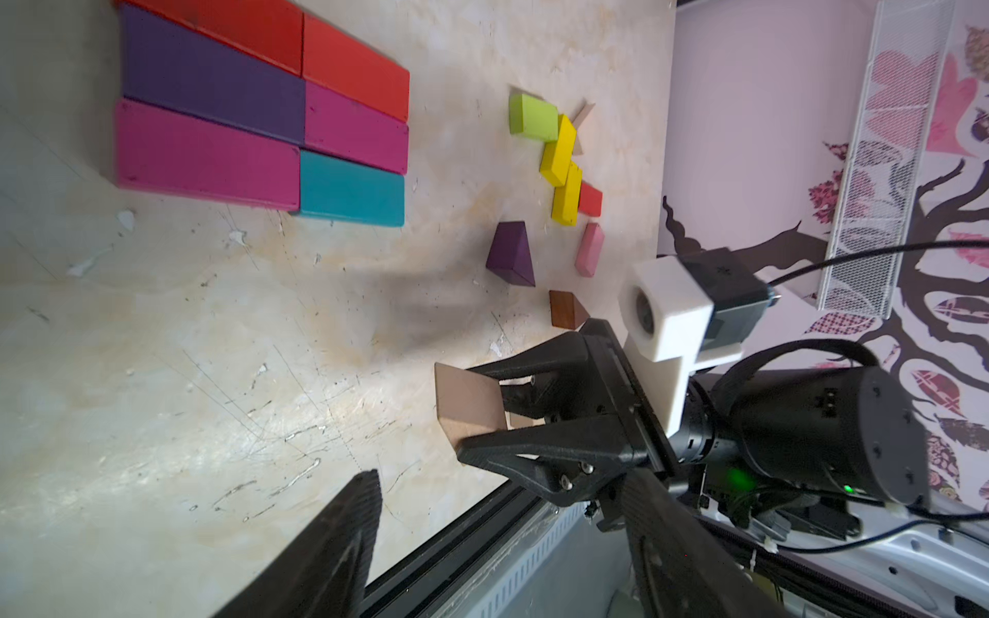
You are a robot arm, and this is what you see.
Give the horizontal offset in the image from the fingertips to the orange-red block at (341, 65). Left: 8.1 cm
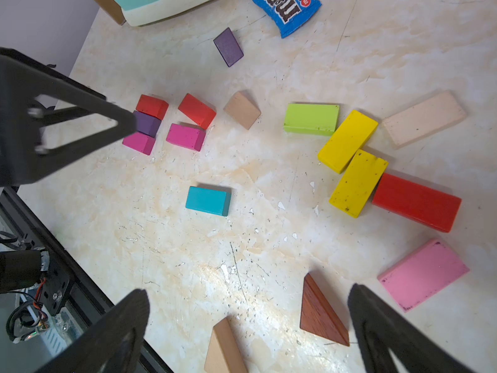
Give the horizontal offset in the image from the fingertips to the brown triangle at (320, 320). Right: 6.4 cm
